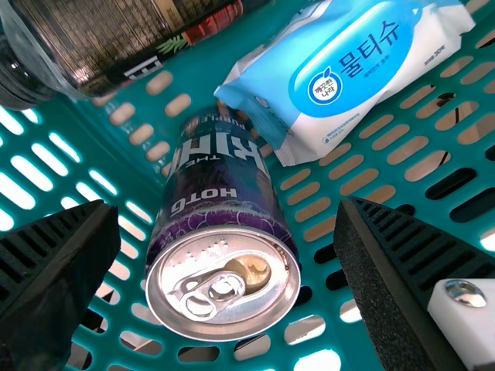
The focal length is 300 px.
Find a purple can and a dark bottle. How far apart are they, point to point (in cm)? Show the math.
Purple can: at (222, 270), depth ≈ 10.2 cm
Dark bottle: at (81, 49), depth ≈ 14.3 cm
Offset across the image ≈ 11.7 cm
Depth offset = 14.3 - 10.2 = 4.1 cm
Straight-line distance = √(offset across the image² + depth offset²) = √(11.7² + 4.1²) = 12.4 cm
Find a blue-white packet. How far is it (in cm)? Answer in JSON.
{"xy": [346, 54], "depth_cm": 16.8}
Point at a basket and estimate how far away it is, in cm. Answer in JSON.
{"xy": [69, 152], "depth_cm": 20.2}
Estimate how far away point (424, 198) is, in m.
0.152
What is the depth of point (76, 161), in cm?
20.4
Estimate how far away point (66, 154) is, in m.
0.198
